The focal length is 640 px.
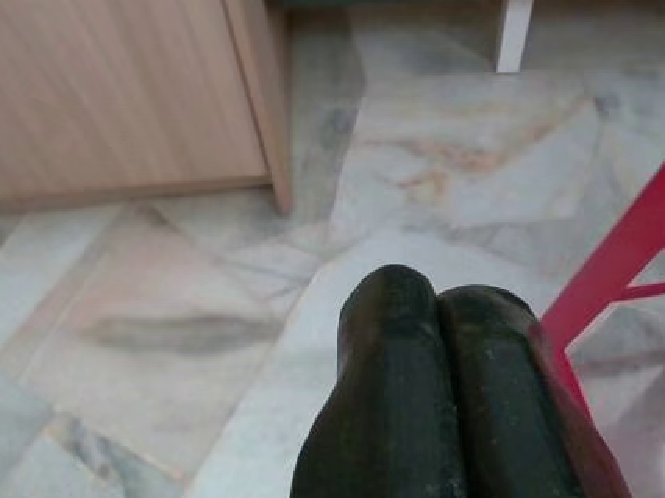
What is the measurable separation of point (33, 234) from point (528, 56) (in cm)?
82.0

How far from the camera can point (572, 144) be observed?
94.6cm

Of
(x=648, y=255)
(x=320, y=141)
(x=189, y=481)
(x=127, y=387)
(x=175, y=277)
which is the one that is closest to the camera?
(x=648, y=255)

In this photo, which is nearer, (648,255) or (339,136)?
(648,255)

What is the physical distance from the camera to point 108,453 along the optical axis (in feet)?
2.473

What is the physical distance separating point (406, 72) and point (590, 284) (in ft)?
1.975

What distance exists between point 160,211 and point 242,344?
0.251 m

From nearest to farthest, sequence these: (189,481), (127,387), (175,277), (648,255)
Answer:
1. (648,255)
2. (189,481)
3. (127,387)
4. (175,277)

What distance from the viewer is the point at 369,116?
1.010m

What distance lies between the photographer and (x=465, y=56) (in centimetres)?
106.7

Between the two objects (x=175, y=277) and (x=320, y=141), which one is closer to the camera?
(x=175, y=277)

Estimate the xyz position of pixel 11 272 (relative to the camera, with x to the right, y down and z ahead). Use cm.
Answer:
(-43.5, 3.3, 90.5)

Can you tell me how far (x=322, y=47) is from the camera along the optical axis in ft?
3.619

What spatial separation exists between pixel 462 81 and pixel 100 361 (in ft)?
2.259

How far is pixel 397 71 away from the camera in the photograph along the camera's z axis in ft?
3.479

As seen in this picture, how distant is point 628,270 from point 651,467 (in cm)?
31.8

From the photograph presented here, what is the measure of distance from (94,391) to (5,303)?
0.629 ft

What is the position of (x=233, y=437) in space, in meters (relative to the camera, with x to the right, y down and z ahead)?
(-0.115, 0.222, 0.752)

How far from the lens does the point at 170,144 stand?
788 millimetres

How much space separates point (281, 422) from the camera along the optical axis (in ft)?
2.485

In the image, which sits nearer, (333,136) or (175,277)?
(175,277)

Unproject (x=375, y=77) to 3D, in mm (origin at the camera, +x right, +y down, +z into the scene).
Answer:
(73, -283, 1055)

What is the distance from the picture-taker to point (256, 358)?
807 millimetres
